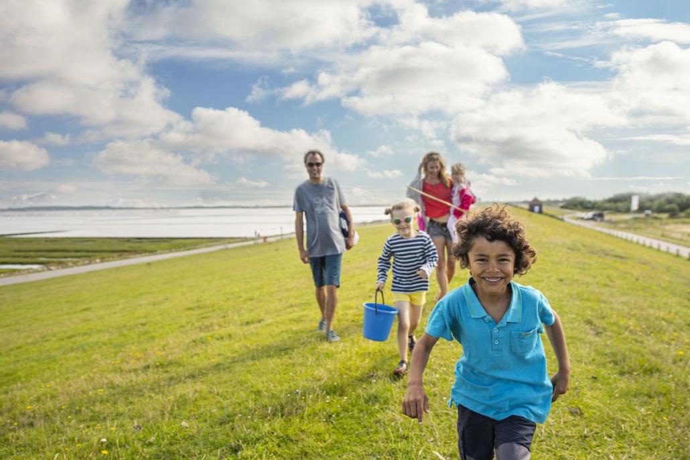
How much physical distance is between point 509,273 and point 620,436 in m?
2.66

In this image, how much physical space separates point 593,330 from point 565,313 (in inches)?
29.8

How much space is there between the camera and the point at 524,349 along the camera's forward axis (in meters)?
2.25

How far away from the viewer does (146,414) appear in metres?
4.45

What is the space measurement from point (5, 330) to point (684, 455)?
19148 mm

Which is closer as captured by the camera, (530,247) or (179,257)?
(530,247)

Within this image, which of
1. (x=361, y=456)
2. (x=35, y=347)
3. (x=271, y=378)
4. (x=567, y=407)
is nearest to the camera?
(x=361, y=456)

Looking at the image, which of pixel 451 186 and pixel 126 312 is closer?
pixel 451 186

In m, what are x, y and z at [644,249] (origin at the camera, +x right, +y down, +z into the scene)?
(24.24, 1.60, 34.00)

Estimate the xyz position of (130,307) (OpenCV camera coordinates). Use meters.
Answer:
(-7.92, 2.86, 15.48)

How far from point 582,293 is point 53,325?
15963mm

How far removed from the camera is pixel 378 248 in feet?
78.9

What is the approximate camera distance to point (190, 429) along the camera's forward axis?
397 cm

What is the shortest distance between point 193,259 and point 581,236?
33999 mm

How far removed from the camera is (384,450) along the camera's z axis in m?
3.42

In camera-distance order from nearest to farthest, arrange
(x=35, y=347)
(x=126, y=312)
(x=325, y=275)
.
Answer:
(x=325, y=275), (x=35, y=347), (x=126, y=312)

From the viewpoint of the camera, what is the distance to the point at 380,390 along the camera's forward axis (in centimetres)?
424

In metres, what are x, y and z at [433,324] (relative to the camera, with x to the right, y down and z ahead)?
(0.49, 0.53, 2.34)

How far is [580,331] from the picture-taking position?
6539 millimetres

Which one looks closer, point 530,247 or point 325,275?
point 530,247

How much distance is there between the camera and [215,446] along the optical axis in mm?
3641

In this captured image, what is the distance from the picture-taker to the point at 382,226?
59.2 m

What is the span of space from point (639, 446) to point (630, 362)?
2079 millimetres
